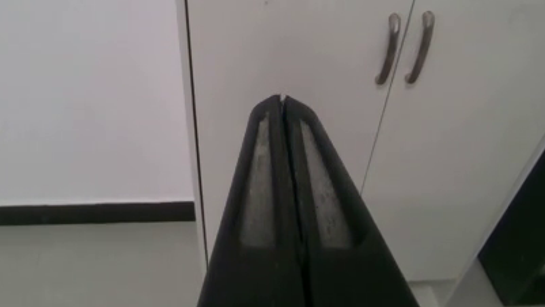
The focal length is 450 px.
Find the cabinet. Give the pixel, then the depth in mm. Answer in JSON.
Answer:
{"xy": [358, 84], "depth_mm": 582}

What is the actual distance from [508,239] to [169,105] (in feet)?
2.613

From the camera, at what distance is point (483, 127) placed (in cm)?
66.0

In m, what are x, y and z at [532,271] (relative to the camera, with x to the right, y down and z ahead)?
(0.522, 0.237, 0.947)

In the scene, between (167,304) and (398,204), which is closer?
(398,204)

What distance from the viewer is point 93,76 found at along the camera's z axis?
858mm

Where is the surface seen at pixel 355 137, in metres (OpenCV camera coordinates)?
(0.117, -0.023, 0.651)

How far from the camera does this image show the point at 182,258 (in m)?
1.115

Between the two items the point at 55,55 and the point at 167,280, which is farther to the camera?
the point at 167,280

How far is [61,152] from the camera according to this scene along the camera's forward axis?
3.256 ft

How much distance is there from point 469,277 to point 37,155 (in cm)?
107.3

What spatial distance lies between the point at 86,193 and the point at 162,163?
0.221m

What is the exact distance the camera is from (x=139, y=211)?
44.99 inches

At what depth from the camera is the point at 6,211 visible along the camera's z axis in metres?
1.095

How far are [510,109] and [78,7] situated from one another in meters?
0.713

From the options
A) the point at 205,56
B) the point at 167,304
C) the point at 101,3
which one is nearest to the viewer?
the point at 205,56

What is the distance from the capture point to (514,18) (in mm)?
538

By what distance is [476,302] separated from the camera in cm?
111.8
